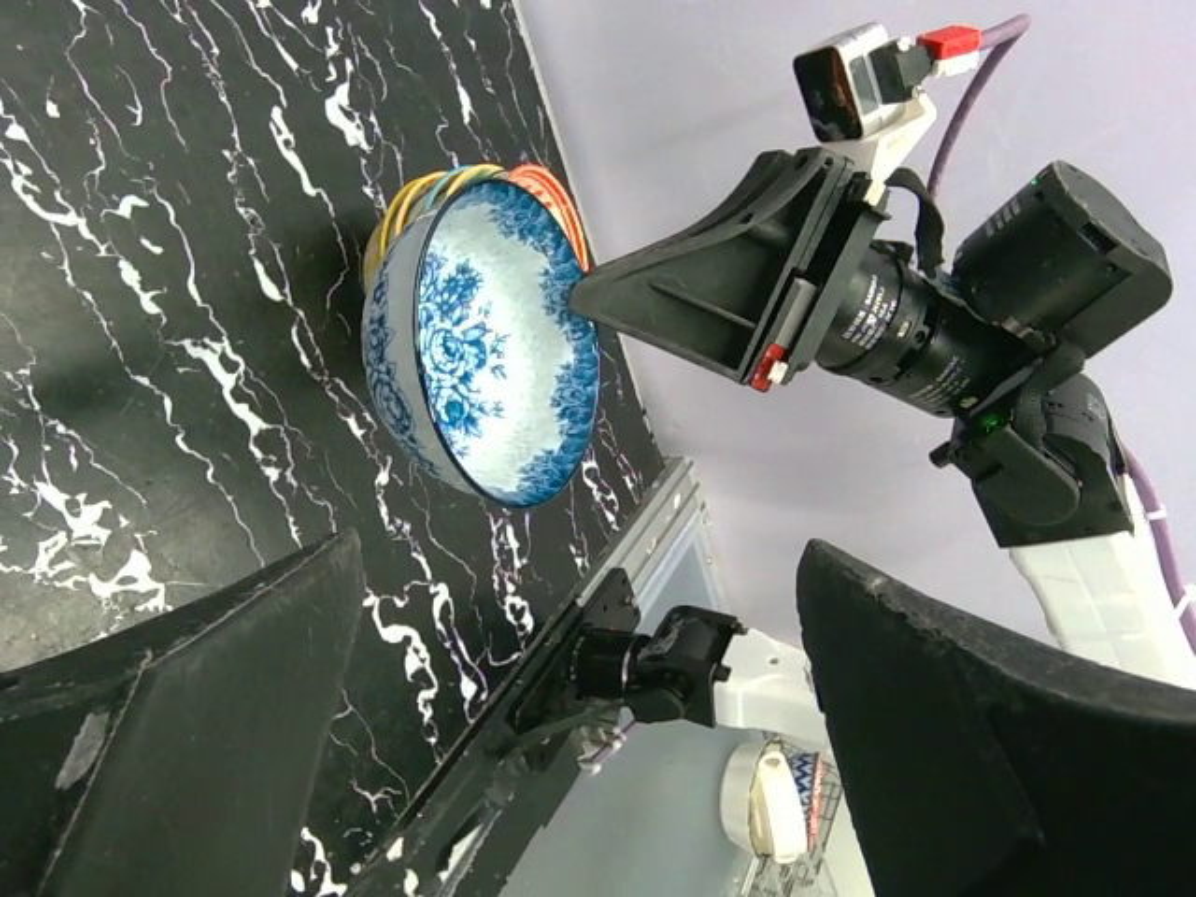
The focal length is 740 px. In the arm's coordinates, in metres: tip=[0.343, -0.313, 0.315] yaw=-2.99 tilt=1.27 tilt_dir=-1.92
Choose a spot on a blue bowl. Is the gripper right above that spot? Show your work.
Blue bowl: pixel (479, 355)
Going straight down, the gripper lands: left of the image
Gap right in the image ≈ 0.102 m
Gap up in the image ≈ 0.078 m
Image right, in the arm's axes = (cos(yaw), sin(yaw)) = (cos(-2.99), sin(-2.99)) = (-0.989, -0.151)
Image up, in the arm's axes = (-sin(yaw), cos(yaw)) = (0.151, -0.989)
Move = gap right × image right + gap up × image up = 0.102 × (-0.989, -0.151) + 0.078 × (0.151, -0.989) = (-0.089, -0.093) m
New position = tip + move = (0.343, -0.313) + (-0.089, -0.093) = (0.254, -0.406) m
Distance to move = √((-0.089)² + (-0.093)²) = 0.129 m
Lined up (within 0.02 m)? 0.129 ≥ 0.02, so no
